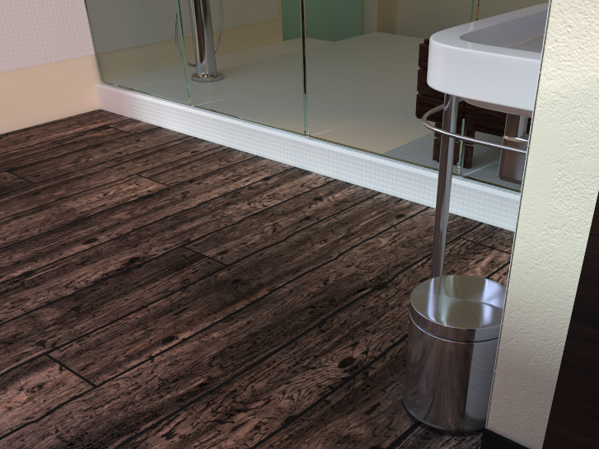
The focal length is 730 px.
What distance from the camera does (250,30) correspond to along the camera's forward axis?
9.43 feet

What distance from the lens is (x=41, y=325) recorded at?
76.0 inches

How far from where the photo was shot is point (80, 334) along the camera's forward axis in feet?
6.18

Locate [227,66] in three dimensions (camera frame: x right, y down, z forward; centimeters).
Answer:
(-29, -64, 303)

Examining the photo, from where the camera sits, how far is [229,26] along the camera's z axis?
2942 millimetres

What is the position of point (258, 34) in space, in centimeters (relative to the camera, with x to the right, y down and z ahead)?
(-15, -72, 285)

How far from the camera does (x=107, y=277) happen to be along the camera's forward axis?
215 centimetres

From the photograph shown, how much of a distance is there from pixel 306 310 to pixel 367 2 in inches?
43.4

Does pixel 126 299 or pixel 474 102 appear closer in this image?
pixel 474 102

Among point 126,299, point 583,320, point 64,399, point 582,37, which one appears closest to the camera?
point 583,320

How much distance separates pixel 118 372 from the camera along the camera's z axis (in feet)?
5.67

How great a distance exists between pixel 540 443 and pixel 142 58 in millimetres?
2665

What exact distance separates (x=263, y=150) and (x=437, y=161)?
831 mm

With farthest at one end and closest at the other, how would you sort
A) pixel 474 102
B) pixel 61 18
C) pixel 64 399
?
pixel 61 18 > pixel 64 399 > pixel 474 102

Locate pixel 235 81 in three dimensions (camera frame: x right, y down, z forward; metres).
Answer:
(-0.26, -0.58, 3.04)

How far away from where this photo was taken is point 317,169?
286cm

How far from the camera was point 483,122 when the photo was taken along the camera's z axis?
90.9 inches

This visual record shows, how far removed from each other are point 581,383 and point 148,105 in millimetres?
3005

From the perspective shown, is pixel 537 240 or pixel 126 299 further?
pixel 126 299

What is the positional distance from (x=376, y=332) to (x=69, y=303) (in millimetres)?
846

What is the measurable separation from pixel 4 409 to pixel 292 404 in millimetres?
634

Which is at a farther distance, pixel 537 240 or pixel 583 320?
pixel 537 240

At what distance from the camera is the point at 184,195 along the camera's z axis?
106 inches
